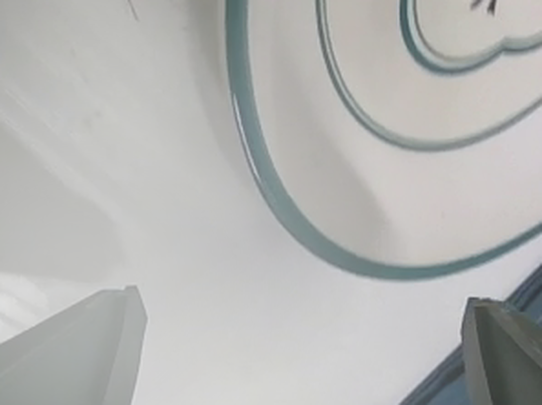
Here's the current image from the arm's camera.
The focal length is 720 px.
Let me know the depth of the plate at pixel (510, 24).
17.8 centimeters.
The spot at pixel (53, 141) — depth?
12.9 centimeters.
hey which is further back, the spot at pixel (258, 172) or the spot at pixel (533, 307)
The spot at pixel (533, 307).
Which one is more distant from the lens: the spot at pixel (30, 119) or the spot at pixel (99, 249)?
The spot at pixel (99, 249).
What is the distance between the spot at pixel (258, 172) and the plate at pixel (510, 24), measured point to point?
7.7 centimeters.
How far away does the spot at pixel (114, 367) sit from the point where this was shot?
14.1 centimeters.
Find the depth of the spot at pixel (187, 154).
14.6 centimeters.
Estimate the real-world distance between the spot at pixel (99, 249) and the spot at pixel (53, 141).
2.8 centimeters.
